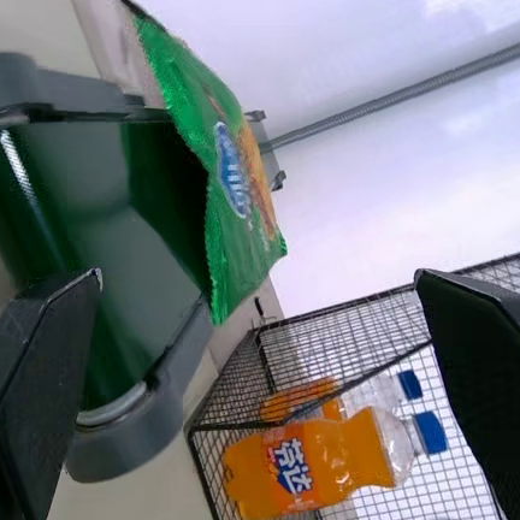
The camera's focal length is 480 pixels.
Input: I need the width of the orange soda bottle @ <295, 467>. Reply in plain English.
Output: The orange soda bottle @ <295, 467> is approximately 2.2 inches in width.
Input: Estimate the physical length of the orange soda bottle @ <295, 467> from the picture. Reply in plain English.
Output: The true length of the orange soda bottle @ <295, 467>, not its pixel size, is 6.4 inches.
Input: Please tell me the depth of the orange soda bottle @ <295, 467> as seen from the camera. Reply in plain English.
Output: The distance from the camera to the orange soda bottle @ <295, 467> is 13.3 inches.
